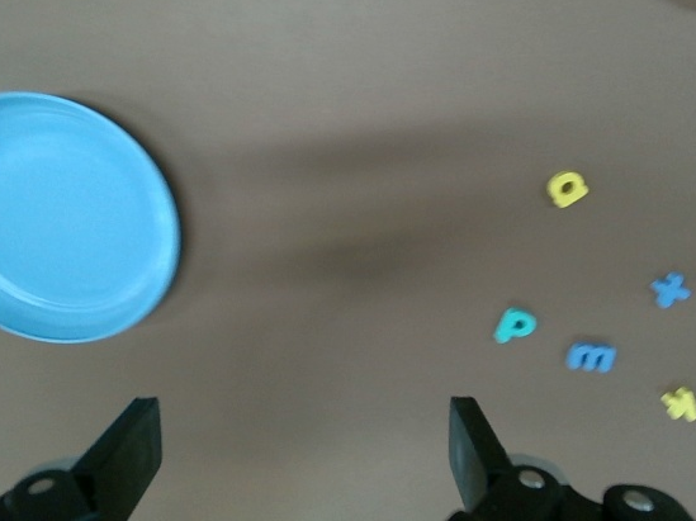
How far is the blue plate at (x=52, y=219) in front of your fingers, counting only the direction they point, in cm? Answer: around 23 centimeters
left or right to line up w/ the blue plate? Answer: left
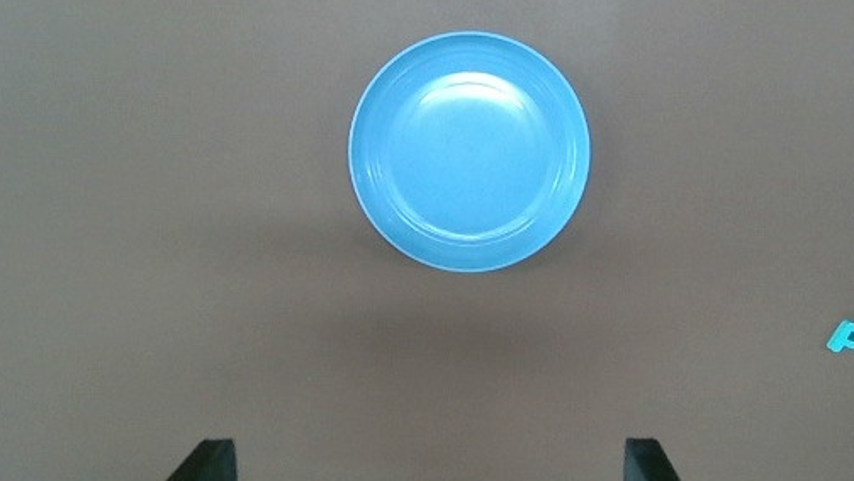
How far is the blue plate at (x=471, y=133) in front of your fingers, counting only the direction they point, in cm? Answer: around 40 centimeters
